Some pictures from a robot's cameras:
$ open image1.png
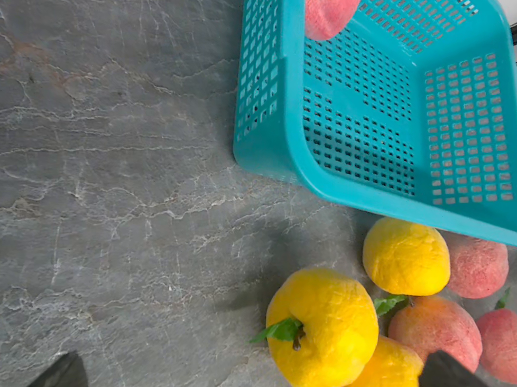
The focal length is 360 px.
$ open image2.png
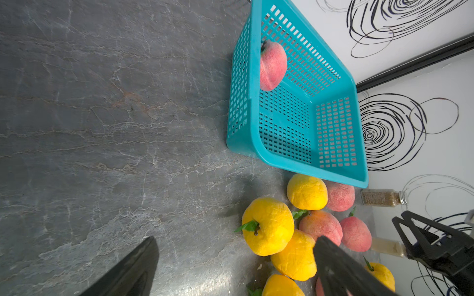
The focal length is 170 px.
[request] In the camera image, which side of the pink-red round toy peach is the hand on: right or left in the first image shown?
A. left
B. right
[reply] A
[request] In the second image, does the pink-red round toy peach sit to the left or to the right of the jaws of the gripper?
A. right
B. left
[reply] A
